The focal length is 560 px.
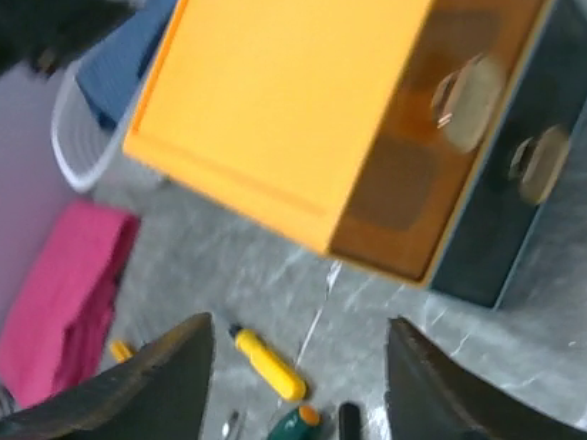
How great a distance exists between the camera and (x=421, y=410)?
0.283 ft

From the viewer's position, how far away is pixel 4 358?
772mm

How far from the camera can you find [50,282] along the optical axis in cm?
75.3

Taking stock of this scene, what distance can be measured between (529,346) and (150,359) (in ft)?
0.819

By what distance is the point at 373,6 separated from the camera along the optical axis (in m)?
0.246

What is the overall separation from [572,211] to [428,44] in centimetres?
14.1

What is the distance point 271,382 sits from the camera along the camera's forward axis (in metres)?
0.415

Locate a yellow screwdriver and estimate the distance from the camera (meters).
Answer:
(271, 365), 0.420 meters

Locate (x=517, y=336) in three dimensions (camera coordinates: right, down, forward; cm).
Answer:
(12.5, 6.5, 30.3)

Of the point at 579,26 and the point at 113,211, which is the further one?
the point at 113,211

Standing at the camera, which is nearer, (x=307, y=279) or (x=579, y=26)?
(x=579, y=26)

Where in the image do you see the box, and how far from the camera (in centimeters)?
(307,77), 26.8 centimeters

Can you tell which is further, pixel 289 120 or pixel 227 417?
pixel 227 417

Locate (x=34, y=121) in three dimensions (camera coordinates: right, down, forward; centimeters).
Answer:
(-35.8, -13.5, 79.9)

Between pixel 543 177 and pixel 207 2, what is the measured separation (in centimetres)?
23.3

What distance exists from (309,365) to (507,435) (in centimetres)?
35.5

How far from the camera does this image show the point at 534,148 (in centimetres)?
27.1

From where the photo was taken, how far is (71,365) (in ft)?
2.128

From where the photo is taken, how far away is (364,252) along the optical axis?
0.237 metres
